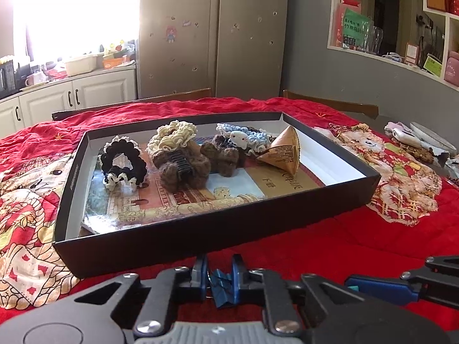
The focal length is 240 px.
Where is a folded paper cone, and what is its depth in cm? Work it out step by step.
Location: (282, 152)
Opposite edges: (275, 167), (293, 128)
Span in the image = √((293 - 275)² + (167 - 128)²) = 43 px
Physical span ≈ 5.1 cm
Distance = focal length × physical span / span in the image = 240 × 5.1 / 43 = 28.5 cm
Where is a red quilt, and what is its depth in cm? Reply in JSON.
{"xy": [333, 251], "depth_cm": 18.6}
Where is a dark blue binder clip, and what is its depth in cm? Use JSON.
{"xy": [222, 287], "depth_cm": 13.9}
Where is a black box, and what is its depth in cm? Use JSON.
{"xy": [215, 232], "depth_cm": 16.9}
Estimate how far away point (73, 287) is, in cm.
14.3
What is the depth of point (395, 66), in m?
0.692
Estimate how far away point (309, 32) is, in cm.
109.7
